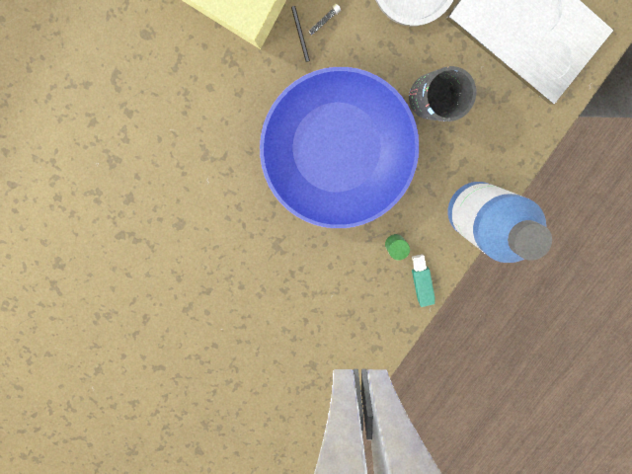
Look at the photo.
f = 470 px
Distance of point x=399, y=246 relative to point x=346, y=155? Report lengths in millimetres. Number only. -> 107
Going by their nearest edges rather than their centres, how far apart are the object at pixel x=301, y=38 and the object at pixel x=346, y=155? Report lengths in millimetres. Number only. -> 29
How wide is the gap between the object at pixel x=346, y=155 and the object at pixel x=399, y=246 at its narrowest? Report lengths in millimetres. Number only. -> 38
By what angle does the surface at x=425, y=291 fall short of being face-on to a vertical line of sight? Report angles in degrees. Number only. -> 0
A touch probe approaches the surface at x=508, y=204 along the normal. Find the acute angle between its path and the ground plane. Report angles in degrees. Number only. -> 33
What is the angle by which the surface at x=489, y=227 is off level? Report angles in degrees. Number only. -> 56
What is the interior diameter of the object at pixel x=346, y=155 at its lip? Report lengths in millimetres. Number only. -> 141
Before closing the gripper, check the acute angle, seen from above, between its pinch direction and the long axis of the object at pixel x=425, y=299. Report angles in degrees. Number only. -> 77
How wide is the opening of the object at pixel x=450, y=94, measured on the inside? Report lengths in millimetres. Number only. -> 40
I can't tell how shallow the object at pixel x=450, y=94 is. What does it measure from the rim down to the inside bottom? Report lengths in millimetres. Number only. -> 59
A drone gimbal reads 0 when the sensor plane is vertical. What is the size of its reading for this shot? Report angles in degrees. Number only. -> 75
